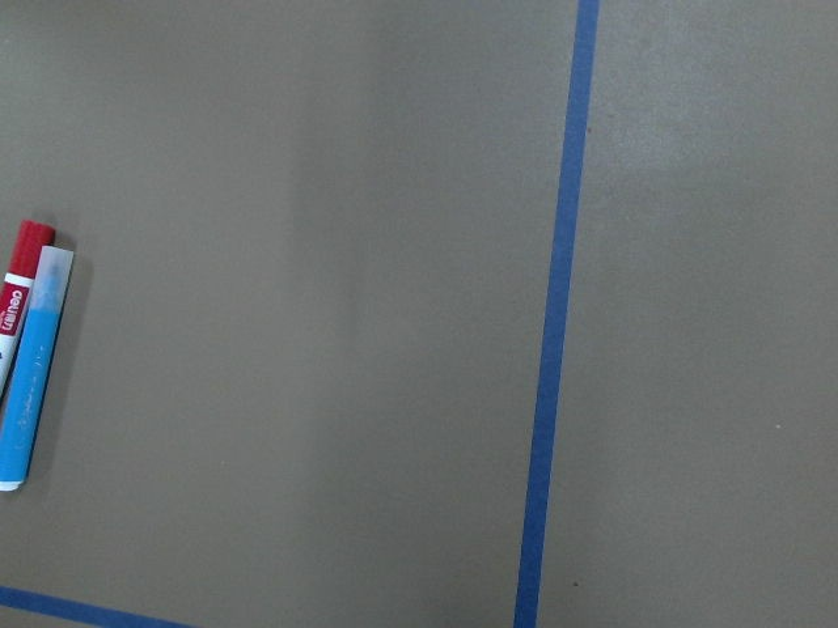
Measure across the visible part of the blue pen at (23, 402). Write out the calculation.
Physical span ~ 13.2 cm
Edge pixels: (5, 489), (57, 247)
Span in the image = sqrt((57 - 5)**2 + (489 - 247)**2) = 248 px
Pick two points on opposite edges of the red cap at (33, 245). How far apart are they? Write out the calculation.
Physical span ~ 3.0 cm
Edge pixels: (25, 275), (39, 224)
Span in the image = sqrt((39 - 25)**2 + (275 - 224)**2) = 53 px
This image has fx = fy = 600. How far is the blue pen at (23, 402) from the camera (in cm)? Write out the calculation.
Distance = focal length * physical span / span in the image = 600 * 13.2 / 248 = 31.9 cm
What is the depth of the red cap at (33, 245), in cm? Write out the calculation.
Distance = focal length * physical span / span in the image = 600 * 3.0 / 53 = 34.0 cm
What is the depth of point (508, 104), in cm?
30.7
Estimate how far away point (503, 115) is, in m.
0.31
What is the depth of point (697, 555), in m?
0.27
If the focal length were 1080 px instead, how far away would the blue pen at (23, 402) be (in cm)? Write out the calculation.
Distance = focal length * physical span / span in the image = 1080 * 13.2 / 248 = 57.5 cm
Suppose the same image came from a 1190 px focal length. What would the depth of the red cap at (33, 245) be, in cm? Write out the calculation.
Distance = focal length * physical span / span in the image = 1190 * 3.0 / 53 = 67.4 cm
